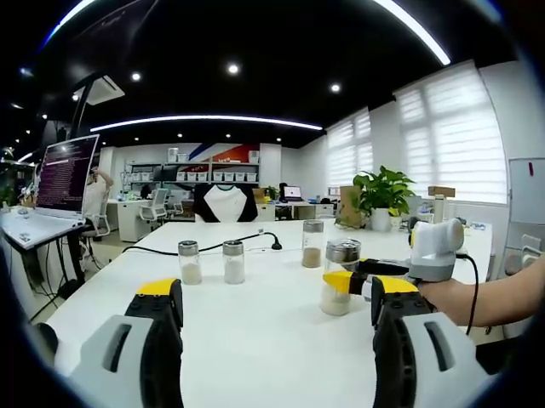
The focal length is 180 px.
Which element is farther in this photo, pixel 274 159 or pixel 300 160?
pixel 300 160

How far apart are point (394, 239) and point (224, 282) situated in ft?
2.366

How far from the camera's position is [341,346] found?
0.541ft

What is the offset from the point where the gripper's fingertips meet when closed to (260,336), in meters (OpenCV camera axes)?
(-0.023, 0.134, 0.070)

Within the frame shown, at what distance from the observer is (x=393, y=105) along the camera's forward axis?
2.173 meters

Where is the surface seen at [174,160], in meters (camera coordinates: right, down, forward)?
(-2.986, -1.187, 4.383)

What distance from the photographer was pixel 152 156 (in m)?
4.487

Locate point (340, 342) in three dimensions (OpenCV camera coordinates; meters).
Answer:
(0.081, 0.187, 0.172)

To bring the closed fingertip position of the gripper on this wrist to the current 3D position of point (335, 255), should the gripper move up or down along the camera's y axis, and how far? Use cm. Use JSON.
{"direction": "down", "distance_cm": 2.5}

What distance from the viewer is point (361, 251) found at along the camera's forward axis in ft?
1.833

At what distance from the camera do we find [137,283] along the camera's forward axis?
264 mm

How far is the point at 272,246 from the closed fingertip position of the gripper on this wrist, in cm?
48.7

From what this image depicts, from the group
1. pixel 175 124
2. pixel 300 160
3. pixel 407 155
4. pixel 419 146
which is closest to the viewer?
pixel 419 146

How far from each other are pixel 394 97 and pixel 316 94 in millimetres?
1509

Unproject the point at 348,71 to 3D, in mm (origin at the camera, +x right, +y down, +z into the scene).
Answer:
(1106, -2063, 2125)

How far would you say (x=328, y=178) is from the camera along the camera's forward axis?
428.7 centimetres

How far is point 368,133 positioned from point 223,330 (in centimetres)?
353.1

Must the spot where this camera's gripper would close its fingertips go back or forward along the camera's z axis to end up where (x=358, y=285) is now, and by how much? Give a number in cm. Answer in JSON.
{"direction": "forward", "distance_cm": 6.8}

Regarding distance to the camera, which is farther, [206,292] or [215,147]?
[215,147]

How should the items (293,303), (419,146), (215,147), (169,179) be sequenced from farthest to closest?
1. (215,147)
2. (169,179)
3. (419,146)
4. (293,303)

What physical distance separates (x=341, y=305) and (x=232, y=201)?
1117mm

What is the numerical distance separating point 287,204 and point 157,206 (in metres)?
2.340

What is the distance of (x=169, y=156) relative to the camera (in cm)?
433.5

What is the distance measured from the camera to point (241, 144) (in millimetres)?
5383

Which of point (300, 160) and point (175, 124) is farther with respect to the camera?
point (300, 160)

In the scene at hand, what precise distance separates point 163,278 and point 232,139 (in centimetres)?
544.5

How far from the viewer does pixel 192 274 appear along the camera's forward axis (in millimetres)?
318
